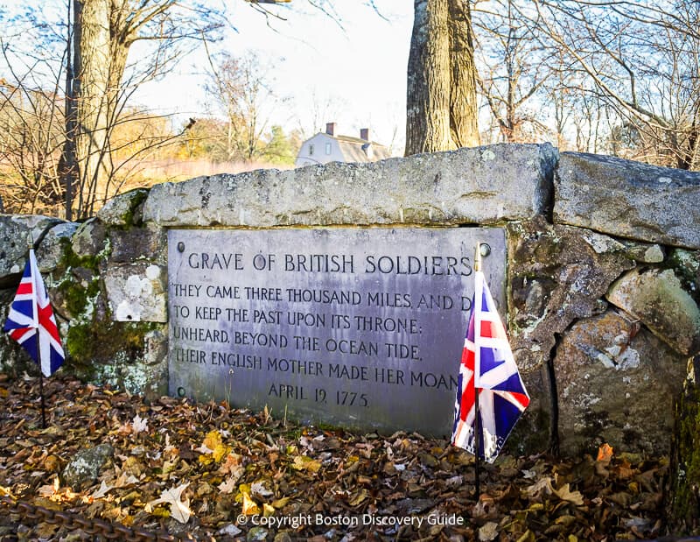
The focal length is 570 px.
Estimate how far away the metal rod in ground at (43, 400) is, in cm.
347.9
